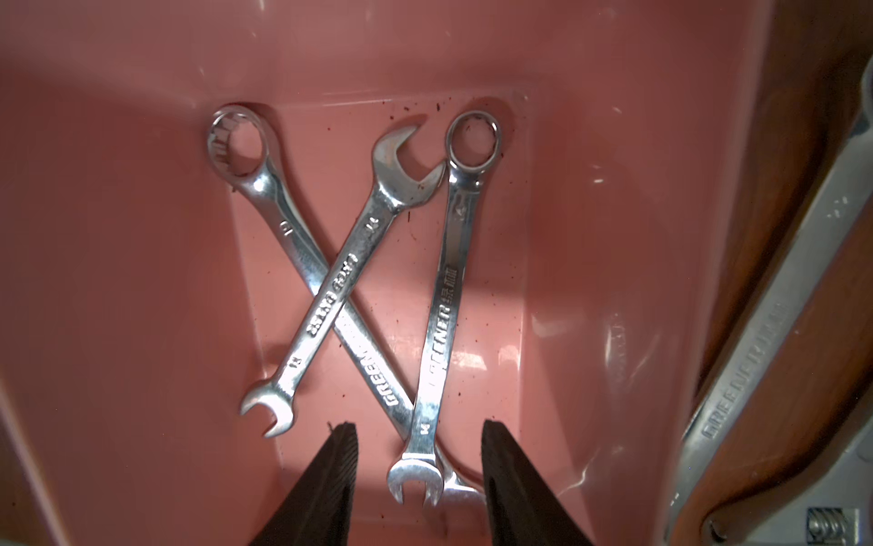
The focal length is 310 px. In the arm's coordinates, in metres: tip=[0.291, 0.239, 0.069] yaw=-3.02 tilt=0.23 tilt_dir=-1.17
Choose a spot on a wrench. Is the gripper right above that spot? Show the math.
Wrench: at (416, 467)
Going straight down, the gripper lands at: (435, 359)
Gap right in the image ≈ -0.009 m
Gap up in the image ≈ -0.058 m
Image right, in the arm's axes = (cos(yaw), sin(yaw)) = (cos(-3.02), sin(-3.02)) = (-0.993, -0.121)
Image up, in the arm's axes = (-sin(yaw), cos(yaw)) = (0.121, -0.993)
Move = gap right × image right + gap up × image up = -0.009 × (-0.993, -0.121) + (-0.058) × (0.121, -0.993) = (0.002, 0.059) m
New position = tip + move = (0.291, 0.239) + (0.002, 0.059) = (0.293, 0.298) m
Length of the move = √(0.002² + 0.059²) = 0.059 m
Lined up (within 0.02 m)? 0.059 ≥ 0.02, so no
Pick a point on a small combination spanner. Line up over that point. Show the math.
Small combination spanner: at (262, 186)
Going straight down, the gripper lands at: (435, 359)
Gap right in the image ≈ -0.073 m
Gap up in the image ≈ 0.072 m
Image right, in the arm's axes = (cos(yaw), sin(yaw)) = (cos(-3.02), sin(-3.02)) = (-0.993, -0.121)
Image up, in the arm's axes = (-sin(yaw), cos(yaw)) = (0.121, -0.993)
Move = gap right × image right + gap up × image up = -0.073 × (-0.993, -0.121) + 0.072 × (0.121, -0.993) = (0.081, -0.063) m
New position = tip + move = (0.291, 0.239) + (0.081, -0.063) = (0.372, 0.176) m
Length of the move = √(0.081² + (-0.063)²) = 0.103 m
Lined up to begin with (within 0.02 m)? 0.103 ≥ 0.02, so no
